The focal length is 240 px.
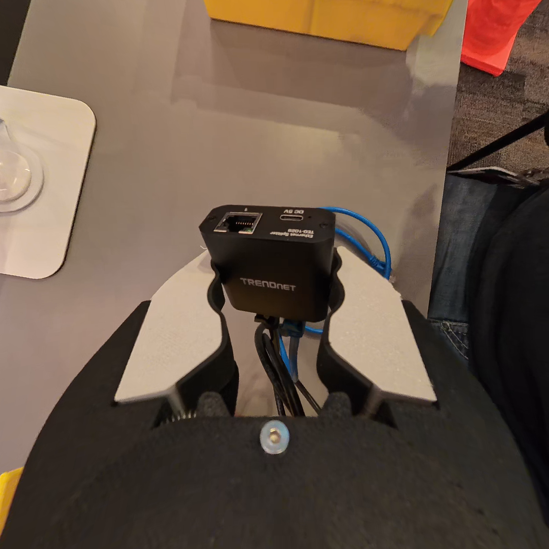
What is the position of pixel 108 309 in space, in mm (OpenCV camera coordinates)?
(-200, 41, 294)

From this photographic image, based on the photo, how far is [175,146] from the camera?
30.4cm

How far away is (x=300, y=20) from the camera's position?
0.293 meters

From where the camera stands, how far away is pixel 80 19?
30.8 centimetres

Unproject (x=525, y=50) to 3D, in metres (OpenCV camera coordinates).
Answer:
(1.147, -1.023, 1.069)

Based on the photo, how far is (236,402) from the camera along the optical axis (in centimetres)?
29.3

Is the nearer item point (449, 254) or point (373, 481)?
point (373, 481)

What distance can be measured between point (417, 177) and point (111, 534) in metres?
0.382

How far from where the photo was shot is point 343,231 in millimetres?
304

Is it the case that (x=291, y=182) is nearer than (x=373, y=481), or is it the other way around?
(x=373, y=481)

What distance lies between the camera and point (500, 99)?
105.3cm

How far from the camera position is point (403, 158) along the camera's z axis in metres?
0.310

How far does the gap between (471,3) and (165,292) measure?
5.527 feet

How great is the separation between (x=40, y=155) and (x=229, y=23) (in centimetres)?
29.5

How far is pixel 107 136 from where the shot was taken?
303 mm

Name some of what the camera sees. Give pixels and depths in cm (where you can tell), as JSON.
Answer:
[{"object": "table", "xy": [237, 130], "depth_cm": 30.7}, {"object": "black cord", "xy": [272, 372]}, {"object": "white card", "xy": [65, 161], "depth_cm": 29.7}, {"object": "switch", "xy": [269, 261], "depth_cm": 9.6}, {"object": "blue cord", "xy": [292, 349]}, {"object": "yellow bin", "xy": [325, 11], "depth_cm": 27.7}]

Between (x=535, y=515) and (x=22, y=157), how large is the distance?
464 millimetres
